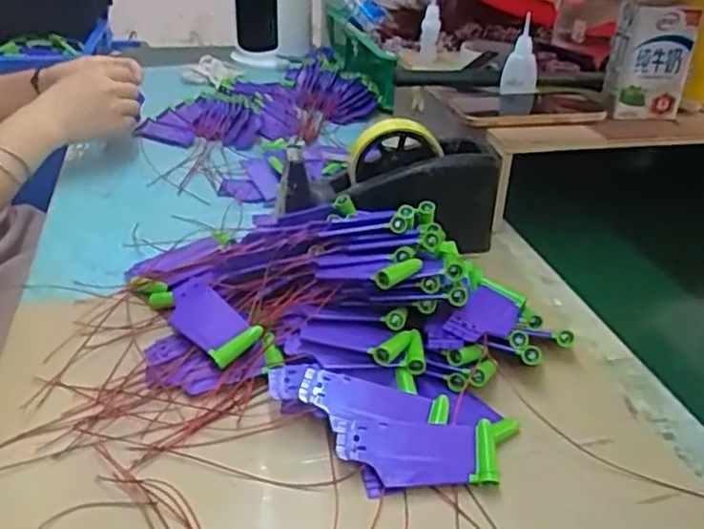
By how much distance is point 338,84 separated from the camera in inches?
38.45

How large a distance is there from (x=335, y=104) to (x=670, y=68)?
17.41 inches

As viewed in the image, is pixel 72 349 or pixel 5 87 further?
pixel 5 87

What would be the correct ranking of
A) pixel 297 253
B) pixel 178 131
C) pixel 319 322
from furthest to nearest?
pixel 178 131
pixel 297 253
pixel 319 322

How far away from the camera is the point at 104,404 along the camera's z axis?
1.418 feet

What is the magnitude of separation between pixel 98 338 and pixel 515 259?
0.353 meters

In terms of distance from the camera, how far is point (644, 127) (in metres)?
0.658

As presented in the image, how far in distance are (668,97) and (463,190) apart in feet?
0.837

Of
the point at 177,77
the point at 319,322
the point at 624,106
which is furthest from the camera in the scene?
the point at 177,77

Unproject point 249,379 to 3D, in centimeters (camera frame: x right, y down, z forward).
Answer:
(-6.7, 7.5, 44.4)

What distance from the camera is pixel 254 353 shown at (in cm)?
45.0

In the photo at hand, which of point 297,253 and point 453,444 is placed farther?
point 297,253

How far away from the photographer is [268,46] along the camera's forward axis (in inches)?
44.93

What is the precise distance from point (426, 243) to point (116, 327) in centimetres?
23.1

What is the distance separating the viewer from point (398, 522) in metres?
0.363

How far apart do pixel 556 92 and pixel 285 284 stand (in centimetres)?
41.7

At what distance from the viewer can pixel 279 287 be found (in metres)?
0.491

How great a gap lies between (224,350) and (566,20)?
2.365 ft

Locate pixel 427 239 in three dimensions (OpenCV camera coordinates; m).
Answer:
(0.052, -0.017, 0.466)

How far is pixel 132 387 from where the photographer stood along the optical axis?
1.449ft

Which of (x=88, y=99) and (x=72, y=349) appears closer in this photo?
(x=72, y=349)

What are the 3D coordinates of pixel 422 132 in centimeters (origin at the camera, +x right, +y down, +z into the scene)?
(6.0, -11.3, 58.4)

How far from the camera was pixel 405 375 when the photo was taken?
433mm
